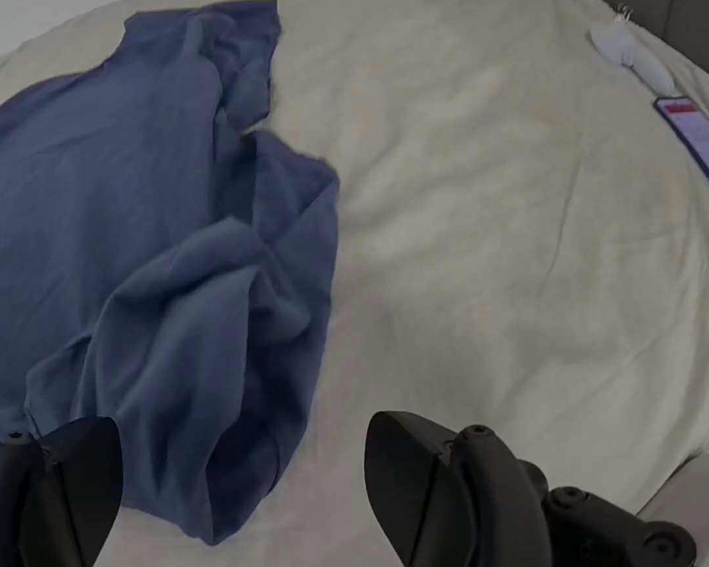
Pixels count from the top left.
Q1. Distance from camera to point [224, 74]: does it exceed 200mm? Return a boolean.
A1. true

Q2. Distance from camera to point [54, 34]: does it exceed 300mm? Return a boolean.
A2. true

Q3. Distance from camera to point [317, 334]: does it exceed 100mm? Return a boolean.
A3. true

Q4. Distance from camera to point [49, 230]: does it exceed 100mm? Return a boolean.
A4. true

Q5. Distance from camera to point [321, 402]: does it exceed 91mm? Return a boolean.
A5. true

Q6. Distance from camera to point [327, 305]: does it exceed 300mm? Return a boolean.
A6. false

